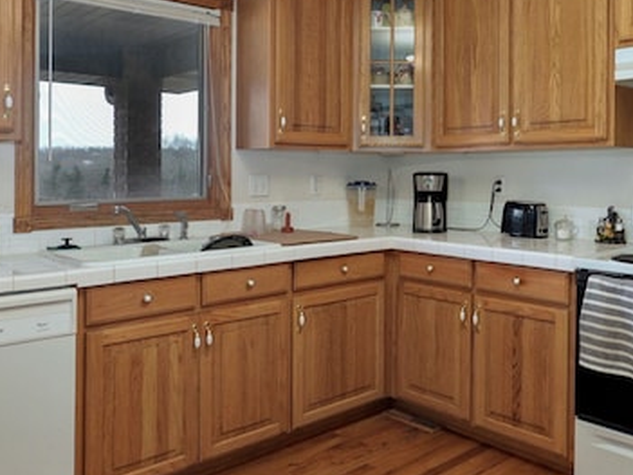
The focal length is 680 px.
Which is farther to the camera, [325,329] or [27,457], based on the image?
[325,329]

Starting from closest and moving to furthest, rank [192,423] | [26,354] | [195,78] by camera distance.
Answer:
[26,354] → [192,423] → [195,78]

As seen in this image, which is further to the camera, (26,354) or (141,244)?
(141,244)

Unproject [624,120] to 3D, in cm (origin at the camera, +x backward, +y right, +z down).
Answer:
(-268, 130, -49)

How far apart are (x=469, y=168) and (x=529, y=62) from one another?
2.67 feet

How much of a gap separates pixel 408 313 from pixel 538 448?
0.83 meters

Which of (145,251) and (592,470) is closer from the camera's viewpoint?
(592,470)

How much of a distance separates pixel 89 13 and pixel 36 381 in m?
1.55

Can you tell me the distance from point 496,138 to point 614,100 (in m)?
0.60

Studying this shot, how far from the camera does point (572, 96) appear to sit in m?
2.75

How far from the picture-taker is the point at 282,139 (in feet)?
10.5

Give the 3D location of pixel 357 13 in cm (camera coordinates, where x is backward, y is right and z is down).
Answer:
(-340, 21, -115)

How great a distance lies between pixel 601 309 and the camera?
7.59 ft

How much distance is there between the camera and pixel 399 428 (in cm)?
315

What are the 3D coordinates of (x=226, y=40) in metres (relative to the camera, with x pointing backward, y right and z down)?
(-3.31, -0.43, -0.96)

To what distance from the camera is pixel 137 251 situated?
298 cm

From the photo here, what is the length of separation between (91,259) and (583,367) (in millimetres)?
1885

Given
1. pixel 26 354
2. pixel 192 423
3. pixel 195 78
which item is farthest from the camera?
pixel 195 78

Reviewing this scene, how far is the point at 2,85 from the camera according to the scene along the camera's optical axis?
2401 mm

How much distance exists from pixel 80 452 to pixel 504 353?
1.60 meters

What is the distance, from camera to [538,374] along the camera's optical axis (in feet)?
8.69

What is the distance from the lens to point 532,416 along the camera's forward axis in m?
2.68

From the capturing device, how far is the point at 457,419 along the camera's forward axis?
3017 mm
